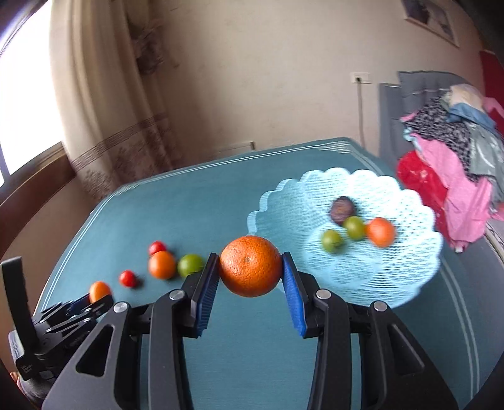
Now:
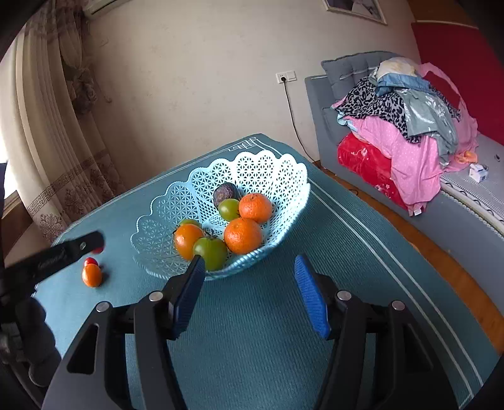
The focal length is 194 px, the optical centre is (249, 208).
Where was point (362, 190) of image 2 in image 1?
hidden
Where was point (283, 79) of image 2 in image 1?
[357, 79]
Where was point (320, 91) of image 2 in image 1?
[391, 100]
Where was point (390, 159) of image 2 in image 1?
[446, 189]
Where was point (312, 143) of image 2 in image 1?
[374, 150]
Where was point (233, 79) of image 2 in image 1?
[309, 68]
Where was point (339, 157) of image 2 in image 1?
[398, 172]
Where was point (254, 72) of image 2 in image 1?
[331, 66]
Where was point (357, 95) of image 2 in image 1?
[427, 114]
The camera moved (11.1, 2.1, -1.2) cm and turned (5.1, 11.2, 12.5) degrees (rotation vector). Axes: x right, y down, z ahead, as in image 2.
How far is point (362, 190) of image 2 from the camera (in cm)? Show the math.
In image 1: hidden, so can't triangulate
Depth: about 130.0 cm
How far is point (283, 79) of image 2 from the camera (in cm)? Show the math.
In image 1: (357, 79)
Lens distortion: too large to triangulate
Depth: about 131.9 cm
